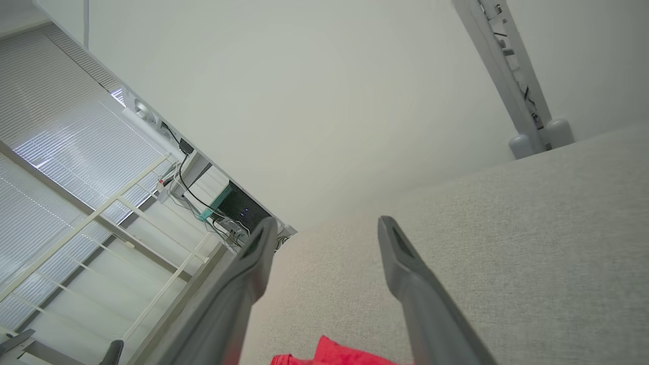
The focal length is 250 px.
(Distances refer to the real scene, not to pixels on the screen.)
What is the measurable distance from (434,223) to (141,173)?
2.655m

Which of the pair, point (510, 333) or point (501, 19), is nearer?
point (510, 333)

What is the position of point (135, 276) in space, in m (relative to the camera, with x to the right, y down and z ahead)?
(-1.714, 0.859, 2.231)

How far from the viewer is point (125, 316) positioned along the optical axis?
2159 millimetres

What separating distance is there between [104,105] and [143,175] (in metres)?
0.717

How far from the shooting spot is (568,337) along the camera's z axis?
170mm

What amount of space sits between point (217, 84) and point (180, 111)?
0.240 m

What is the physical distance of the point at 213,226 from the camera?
1.589m

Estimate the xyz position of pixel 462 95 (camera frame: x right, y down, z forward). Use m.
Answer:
(0.296, -0.185, 0.529)

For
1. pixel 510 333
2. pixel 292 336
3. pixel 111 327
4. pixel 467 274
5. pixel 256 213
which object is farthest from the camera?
pixel 111 327

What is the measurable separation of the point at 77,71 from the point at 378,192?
2859 mm

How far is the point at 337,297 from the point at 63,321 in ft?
9.230

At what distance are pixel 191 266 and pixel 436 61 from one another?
267.7 cm

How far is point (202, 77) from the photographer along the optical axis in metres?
0.736

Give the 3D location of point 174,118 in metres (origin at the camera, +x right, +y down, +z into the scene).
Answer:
(-0.549, -0.231, 0.913)

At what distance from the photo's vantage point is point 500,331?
203 mm

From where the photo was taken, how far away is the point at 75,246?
2031 millimetres

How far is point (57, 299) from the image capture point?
1.929m

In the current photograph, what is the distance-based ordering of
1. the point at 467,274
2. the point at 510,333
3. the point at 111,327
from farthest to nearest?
1. the point at 111,327
2. the point at 467,274
3. the point at 510,333

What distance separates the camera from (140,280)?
2247 mm

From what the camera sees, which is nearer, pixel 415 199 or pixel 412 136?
pixel 415 199

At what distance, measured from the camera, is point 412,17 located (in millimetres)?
464
